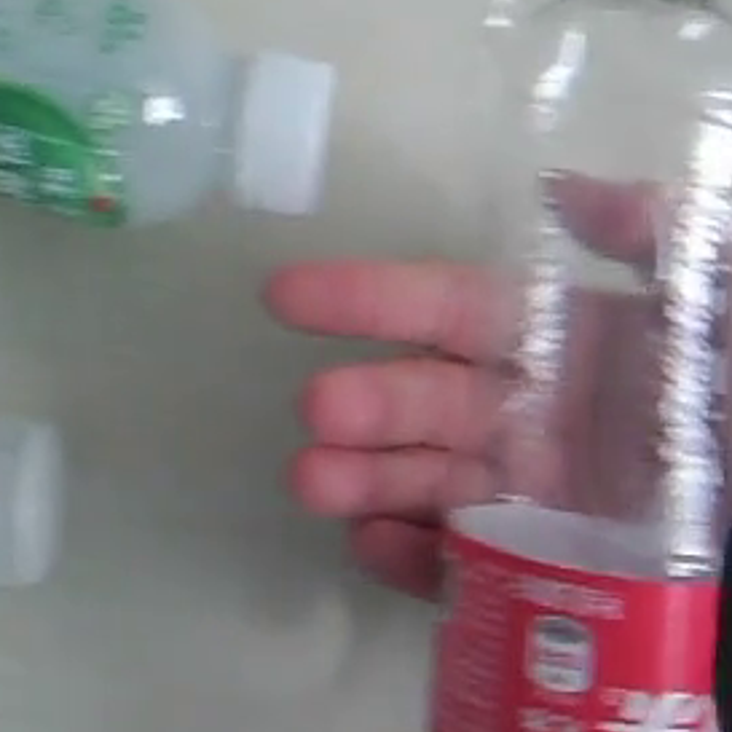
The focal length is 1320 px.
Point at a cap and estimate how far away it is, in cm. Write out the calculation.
Position in the image: (290, 89)
Opposite edges: (272, 209), (294, 58)
Apparent size = √((294 - 272)² + (209 - 58)²) = 153 px
Real size ≈ 3.7 cm
Distance from the camera = focal length × real size / apparent size = 1320 × 3.7 / 153 = 31.9 cm
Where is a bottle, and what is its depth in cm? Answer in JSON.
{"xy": [81, 97], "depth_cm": 29.2}
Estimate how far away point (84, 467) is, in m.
0.36
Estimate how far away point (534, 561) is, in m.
0.23
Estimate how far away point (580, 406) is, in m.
0.23
